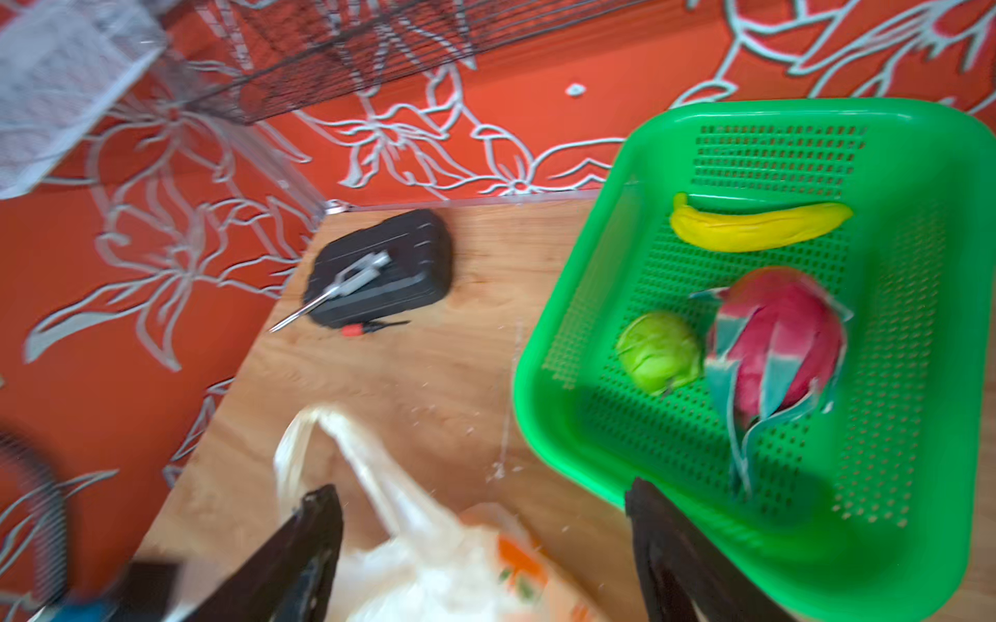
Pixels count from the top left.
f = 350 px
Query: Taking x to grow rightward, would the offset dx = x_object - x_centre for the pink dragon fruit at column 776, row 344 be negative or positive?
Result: positive
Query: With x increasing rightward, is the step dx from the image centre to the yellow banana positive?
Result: yes
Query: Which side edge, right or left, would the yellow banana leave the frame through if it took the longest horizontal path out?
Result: left
